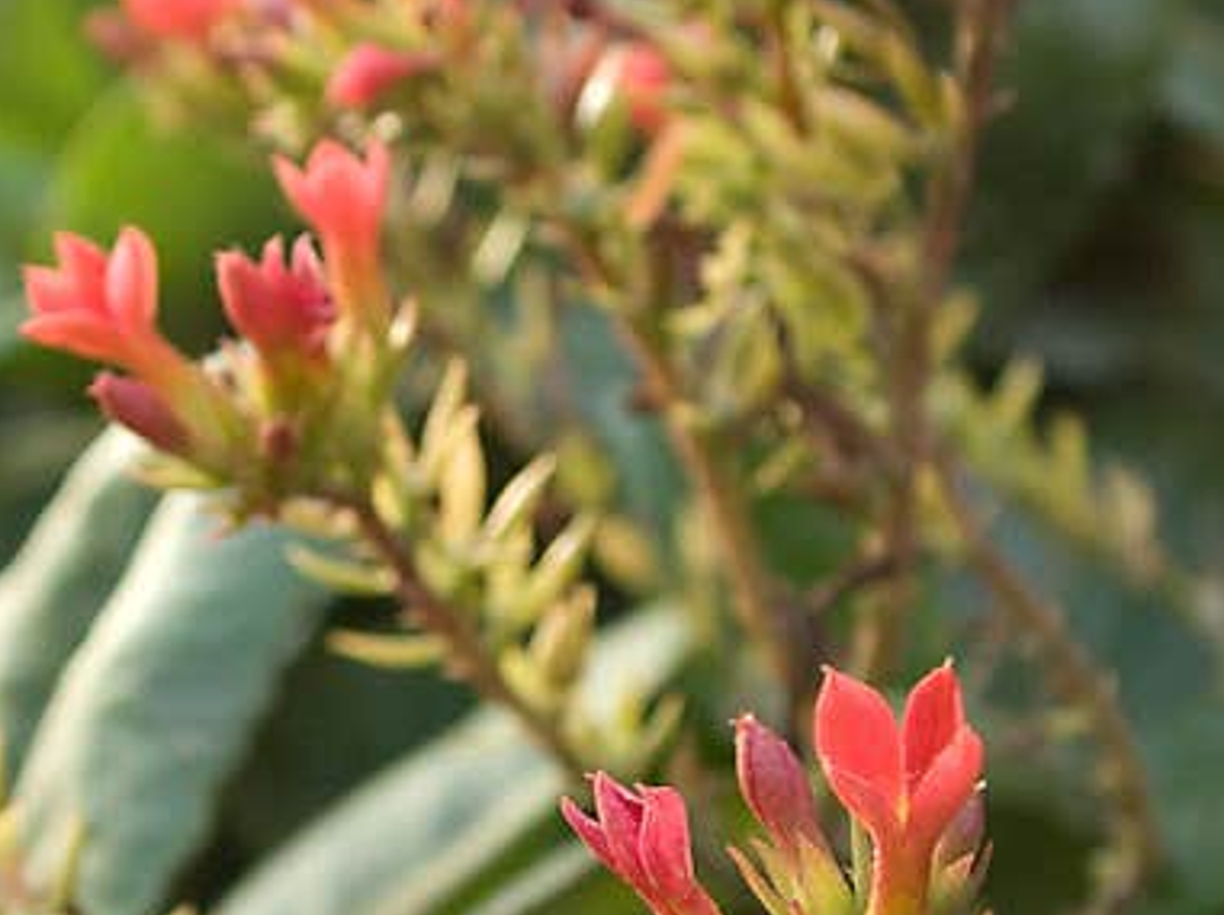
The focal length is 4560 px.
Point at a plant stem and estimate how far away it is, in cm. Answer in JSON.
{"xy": [461, 637], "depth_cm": 35.3}
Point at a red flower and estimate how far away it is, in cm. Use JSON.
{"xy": [901, 768], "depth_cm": 27.1}
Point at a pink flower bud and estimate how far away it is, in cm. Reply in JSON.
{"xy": [660, 868], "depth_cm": 27.5}
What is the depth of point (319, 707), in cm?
52.0
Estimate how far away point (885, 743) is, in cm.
27.1
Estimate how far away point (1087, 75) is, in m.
0.516
